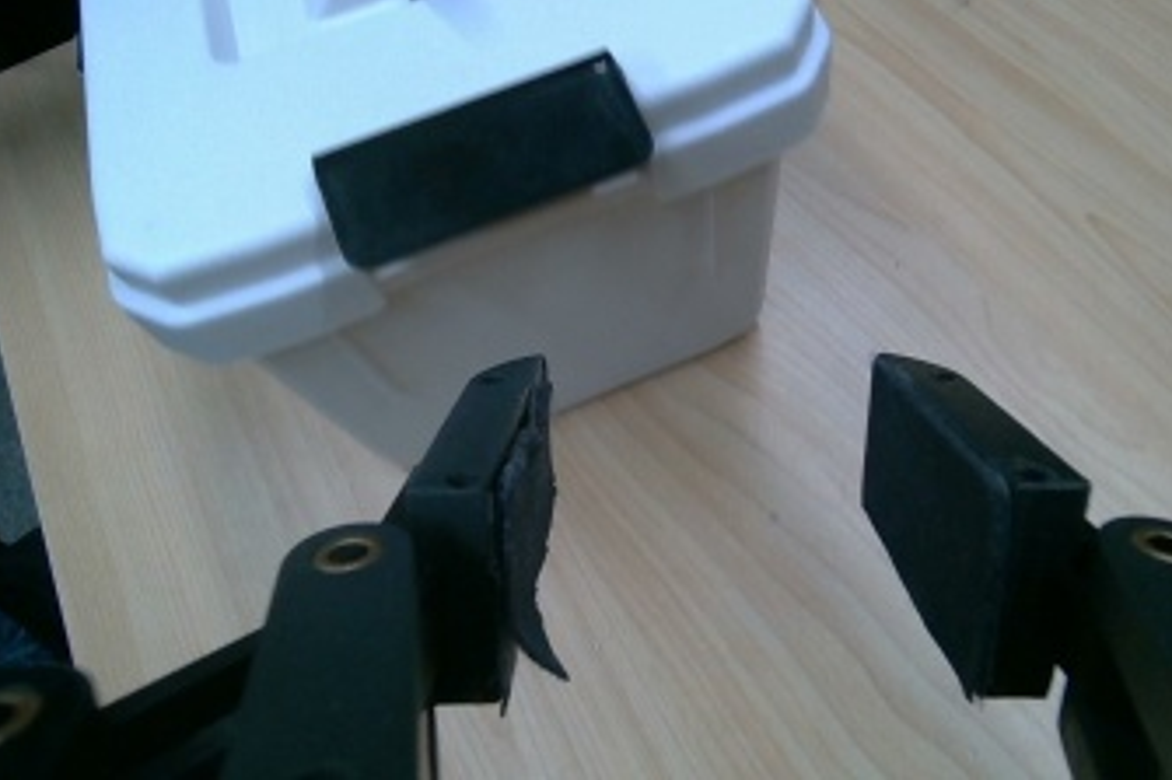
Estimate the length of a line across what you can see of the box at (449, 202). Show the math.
Real size: about 17.0 cm
Edges: (92, 202), (774, 202)
Size in the image = 774 - 92 = 682 px
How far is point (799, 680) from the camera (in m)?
0.242
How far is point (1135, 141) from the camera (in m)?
0.325
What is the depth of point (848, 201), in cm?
32.7
